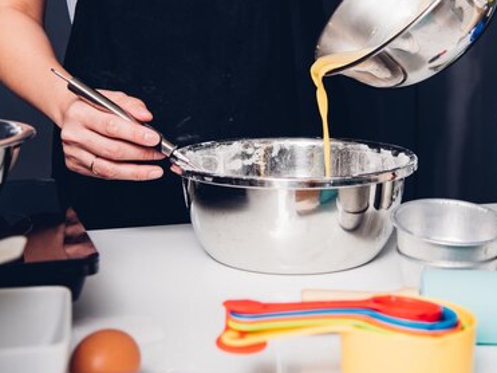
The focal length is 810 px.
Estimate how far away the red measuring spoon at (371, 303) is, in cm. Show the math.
Edge pixels: (224, 302), (441, 309)
Actual size across the view ≈ 19.1 cm
Size in the image = √((441 - 224)² + (309 - 302)²) = 217 px
Distance = focal length × actual size / size in the image = 810 × 19.1 / 217 = 71.3 cm
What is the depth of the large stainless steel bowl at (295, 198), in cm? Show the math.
Edge pixels: (179, 169), (416, 169)
Actual size across the view ≈ 27.8 cm
Size in the image = 416 - 179 = 237 px
Distance = focal length × actual size / size in the image = 810 × 27.8 / 237 = 95.0 cm
